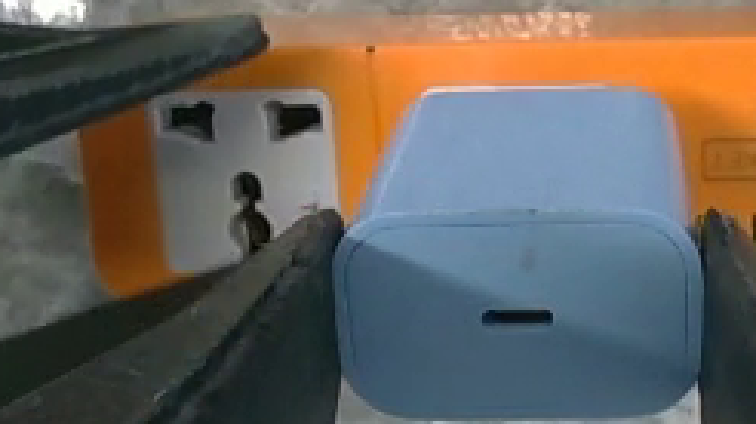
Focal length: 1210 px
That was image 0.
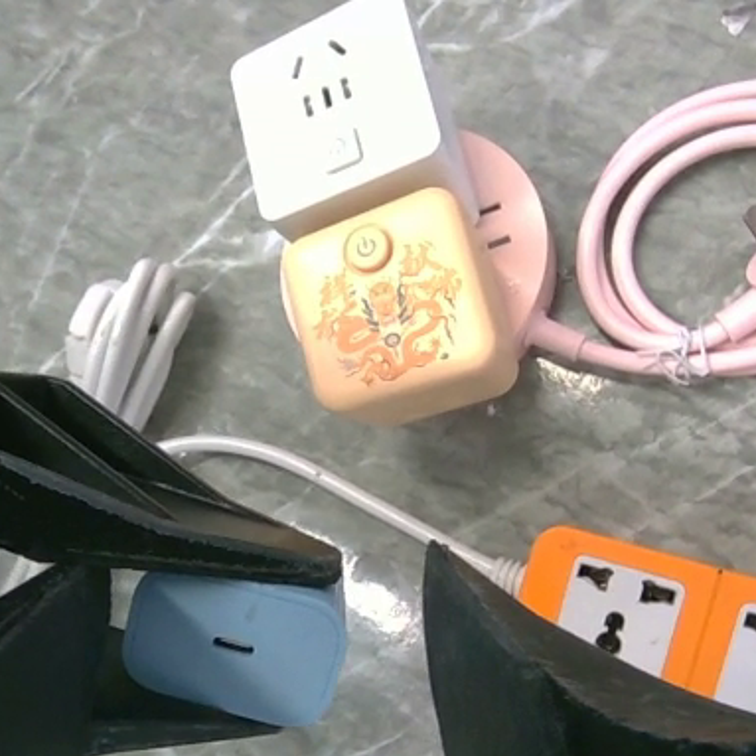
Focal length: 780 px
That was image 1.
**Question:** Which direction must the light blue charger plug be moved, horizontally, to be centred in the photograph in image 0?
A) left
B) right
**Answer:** A)

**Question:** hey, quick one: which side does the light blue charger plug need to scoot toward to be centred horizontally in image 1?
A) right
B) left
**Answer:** A)

